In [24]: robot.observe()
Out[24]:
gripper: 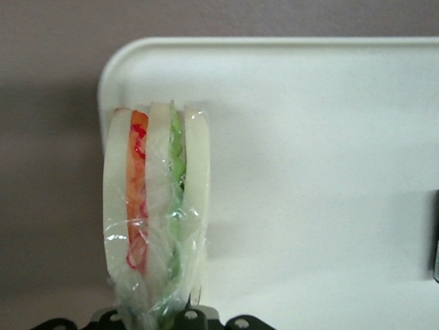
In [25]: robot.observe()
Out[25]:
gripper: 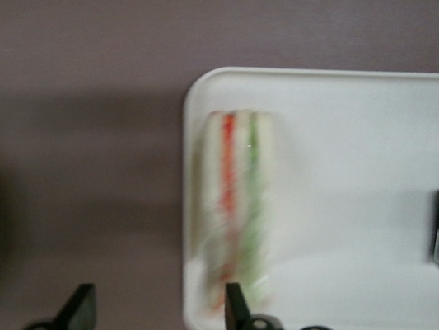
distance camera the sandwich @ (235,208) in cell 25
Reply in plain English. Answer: Maybe 9.2 in.
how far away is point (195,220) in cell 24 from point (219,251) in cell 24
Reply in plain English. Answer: About 4.6 in, straight-line.
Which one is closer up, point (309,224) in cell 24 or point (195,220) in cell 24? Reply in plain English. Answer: Looks like point (195,220) in cell 24.
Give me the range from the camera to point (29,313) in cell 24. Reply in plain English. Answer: Roughly 9.4 in from the viewpoint.
